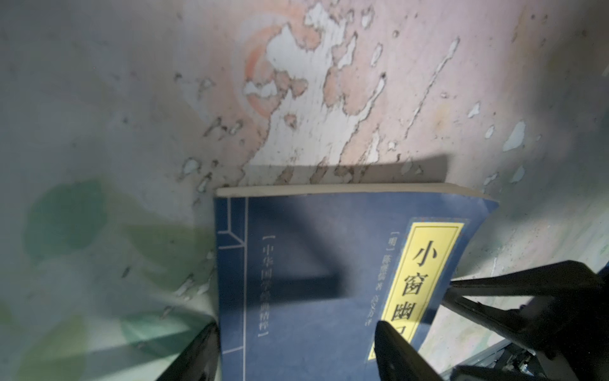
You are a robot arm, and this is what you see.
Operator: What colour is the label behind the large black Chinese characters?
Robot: Yellow
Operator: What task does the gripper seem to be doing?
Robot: Grasping or moving a book
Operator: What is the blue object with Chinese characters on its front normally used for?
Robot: Reading
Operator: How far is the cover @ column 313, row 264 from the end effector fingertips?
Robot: 3.3 cm
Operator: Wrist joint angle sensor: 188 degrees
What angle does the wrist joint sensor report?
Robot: 188 degrees
